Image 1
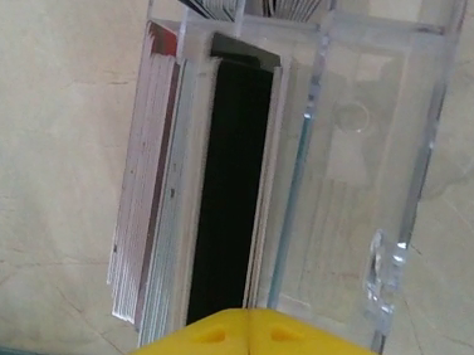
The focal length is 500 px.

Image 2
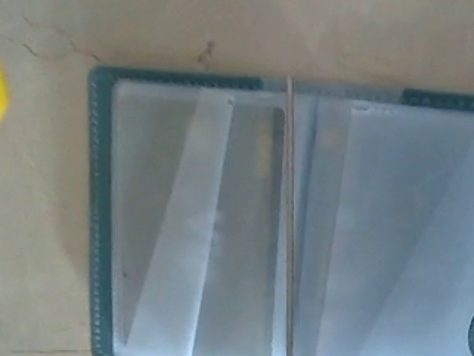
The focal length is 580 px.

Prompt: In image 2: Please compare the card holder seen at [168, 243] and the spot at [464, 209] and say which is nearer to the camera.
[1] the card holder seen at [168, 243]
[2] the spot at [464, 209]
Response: 2

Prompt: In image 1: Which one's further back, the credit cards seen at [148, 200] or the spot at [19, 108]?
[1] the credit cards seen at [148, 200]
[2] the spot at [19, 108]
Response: 2

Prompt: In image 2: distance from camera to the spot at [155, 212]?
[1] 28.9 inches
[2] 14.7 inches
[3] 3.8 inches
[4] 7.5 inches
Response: 4

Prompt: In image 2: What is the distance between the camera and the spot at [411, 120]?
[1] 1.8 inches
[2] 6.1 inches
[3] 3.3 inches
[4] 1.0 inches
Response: 2

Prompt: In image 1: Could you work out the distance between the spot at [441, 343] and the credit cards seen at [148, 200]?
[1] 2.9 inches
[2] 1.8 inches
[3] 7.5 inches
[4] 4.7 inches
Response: 4

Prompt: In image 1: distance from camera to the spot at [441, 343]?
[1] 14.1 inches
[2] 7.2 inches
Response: 2

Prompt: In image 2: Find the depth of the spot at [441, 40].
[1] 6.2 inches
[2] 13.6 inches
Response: 1

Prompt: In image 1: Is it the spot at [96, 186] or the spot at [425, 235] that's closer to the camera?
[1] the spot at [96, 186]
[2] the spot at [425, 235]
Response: 2

